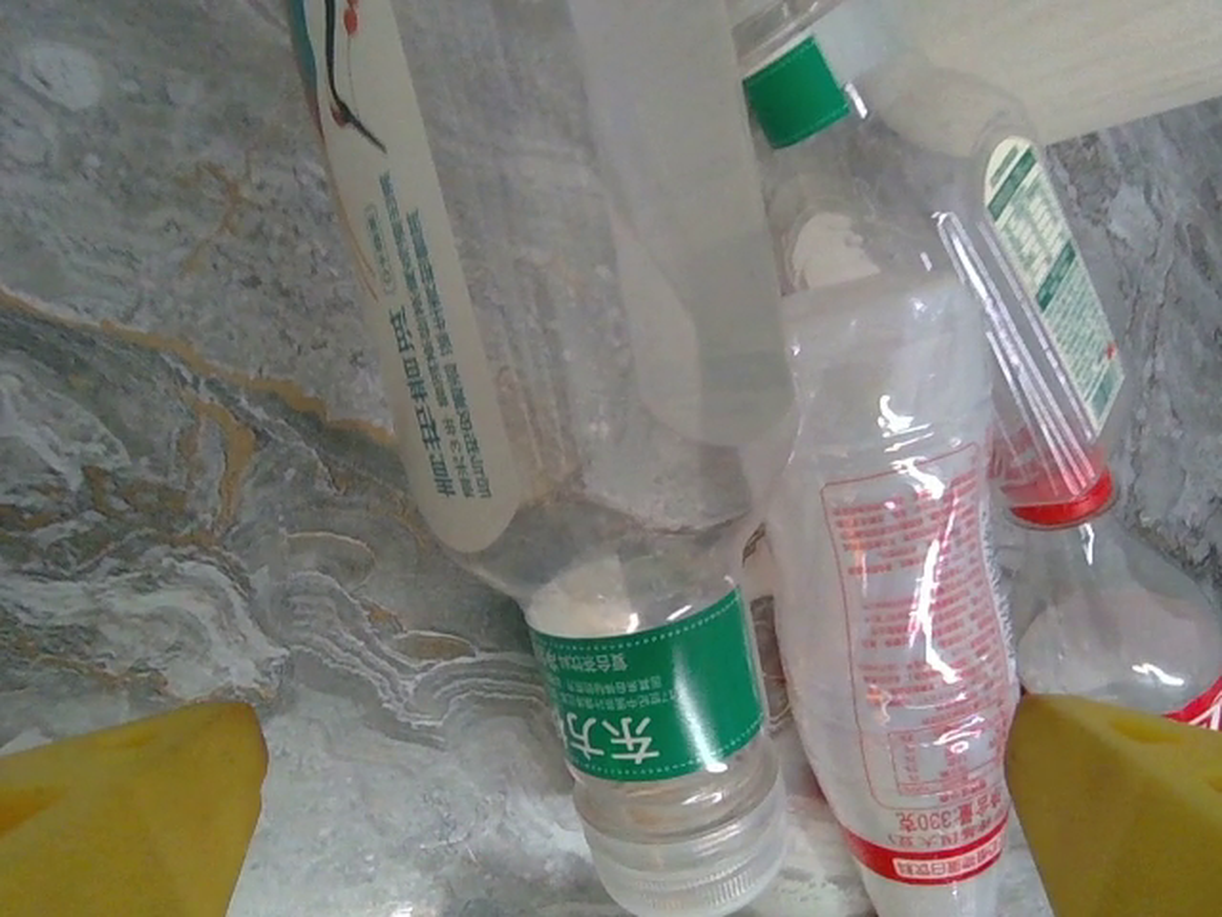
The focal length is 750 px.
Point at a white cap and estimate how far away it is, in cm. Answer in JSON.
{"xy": [701, 877], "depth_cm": 13.1}
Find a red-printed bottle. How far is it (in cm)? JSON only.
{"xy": [1117, 629], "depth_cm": 24.0}
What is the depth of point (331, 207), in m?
0.140
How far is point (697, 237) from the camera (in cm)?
12.2
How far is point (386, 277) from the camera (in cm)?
11.0
